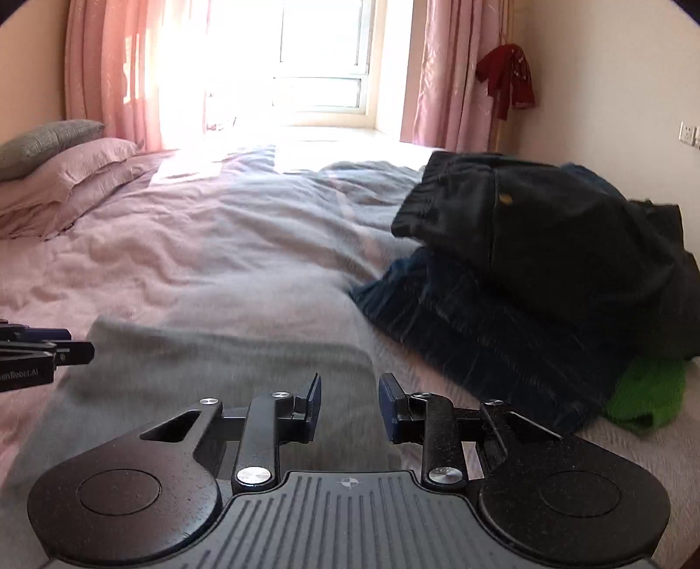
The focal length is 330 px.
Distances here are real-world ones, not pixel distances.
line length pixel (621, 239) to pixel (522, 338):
16.8 cm.
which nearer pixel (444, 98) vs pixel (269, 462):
Pixel (269, 462).
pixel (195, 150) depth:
109.0 cm.
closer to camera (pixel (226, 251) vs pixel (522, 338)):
Pixel (522, 338).
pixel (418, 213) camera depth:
35.2 cm.
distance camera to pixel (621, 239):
26.0 cm.
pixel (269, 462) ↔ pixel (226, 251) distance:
46.4 cm.
